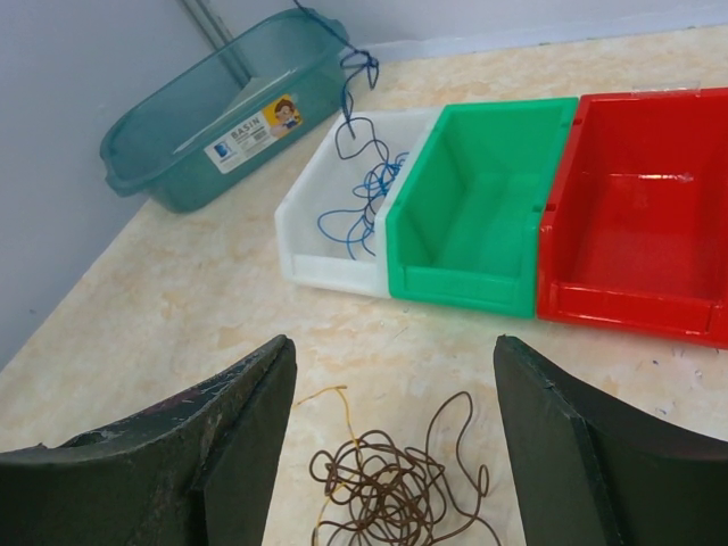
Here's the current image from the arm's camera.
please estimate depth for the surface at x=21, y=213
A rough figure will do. roughly 69 cm
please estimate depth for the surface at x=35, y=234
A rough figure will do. roughly 70 cm
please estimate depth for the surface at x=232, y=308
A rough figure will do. roughly 53 cm
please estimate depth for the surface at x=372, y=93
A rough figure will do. roughly 68 cm
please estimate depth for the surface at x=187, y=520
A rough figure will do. roughly 8 cm
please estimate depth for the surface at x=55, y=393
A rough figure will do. roughly 57 cm
